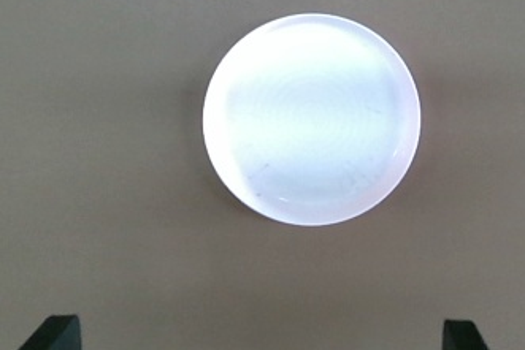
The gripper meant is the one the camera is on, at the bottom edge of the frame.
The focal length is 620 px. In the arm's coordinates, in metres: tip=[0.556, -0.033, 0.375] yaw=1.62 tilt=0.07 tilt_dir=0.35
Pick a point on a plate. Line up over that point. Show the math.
Plate: pixel (313, 105)
Where the gripper would land: (282, 102)
Error right in the image ≈ 0.027 m
Error up in the image ≈ -0.002 m
Image right, in the arm's axes = (cos(yaw), sin(yaw)) = (cos(1.62), sin(1.62)) = (-0.049, 0.999)
Image up, in the arm's axes = (-sin(yaw), cos(yaw)) = (-0.999, -0.049)
Move = error right * image right + error up * image up = 0.027 * (-0.049, 0.999) + (-0.002) * (-0.999, -0.049) = (0.001, 0.027) m
Target = tip + move = (0.556, -0.033) + (0.001, 0.027) = (0.557, -0.006) m
Distance to move = sqrt(0.001^2 + 0.027^2) = 0.027 m
Lined up to begin with (within 0.02 m)? 0.027 >= 0.02, so no
